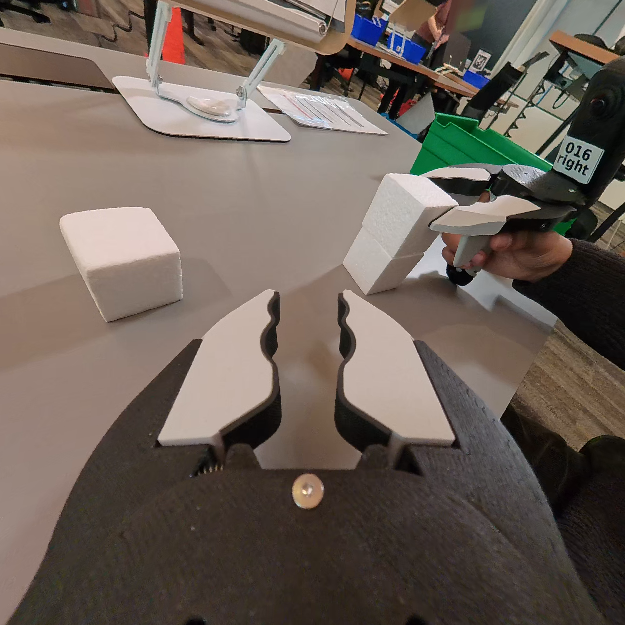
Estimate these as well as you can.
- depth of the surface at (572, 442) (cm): 119.6
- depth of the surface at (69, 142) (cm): 26.4
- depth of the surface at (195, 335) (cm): 18.4
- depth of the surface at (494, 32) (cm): 422.8
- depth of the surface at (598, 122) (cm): 20.6
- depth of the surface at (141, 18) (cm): 308.4
